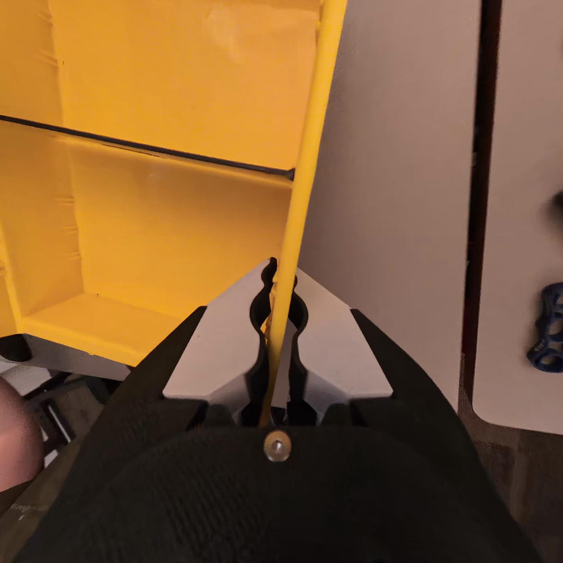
Question: Which is closest to the camera between the yellow bin located at 308,170 and the spot at 107,126?
Answer: The yellow bin located at 308,170, I think.

Question: Which is closest to the camera between the spot at 267,274 and the spot at 364,88?
Answer: The spot at 267,274, I think.

Question: Which is closest to the camera between the spot at 545,192 and the spot at 75,402?
Answer: The spot at 545,192, I think.

Question: Estimate the real-world distance between the yellow bin located at 308,170 and the spot at 203,184. I need it in metres.
Answer: Close to 0.114 metres.

Question: Looking at this photo, what's the depth of the spot at 40,289 (metres)?
Answer: Somewhere near 0.187 metres.

Question: From the camera's point of view, is the spot at 203,184 more than 0.3 metres away?
Answer: No

Question: Using depth, how far is the spot at 107,126 from the spot at 545,192 (metres)?
Answer: Around 0.330 metres, point to point.

